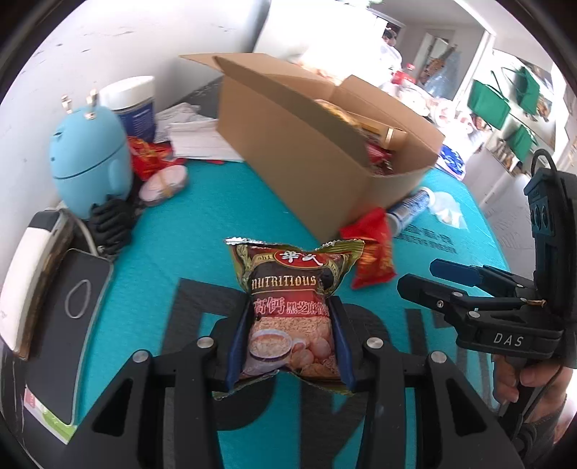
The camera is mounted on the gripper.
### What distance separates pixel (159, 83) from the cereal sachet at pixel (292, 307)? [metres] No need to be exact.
0.48 metres

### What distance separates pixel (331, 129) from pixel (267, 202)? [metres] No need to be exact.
0.11 metres

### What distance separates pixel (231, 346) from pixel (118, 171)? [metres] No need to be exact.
0.17 metres

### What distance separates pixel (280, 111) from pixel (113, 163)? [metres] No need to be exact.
0.15 metres

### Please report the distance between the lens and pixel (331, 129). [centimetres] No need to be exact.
13 centimetres

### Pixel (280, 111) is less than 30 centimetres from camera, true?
yes

